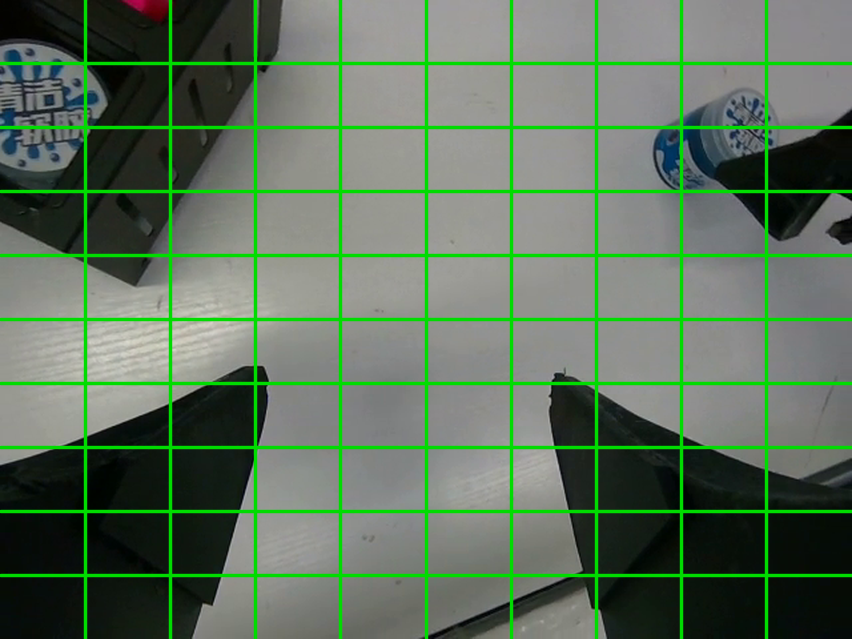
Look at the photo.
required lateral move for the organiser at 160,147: left
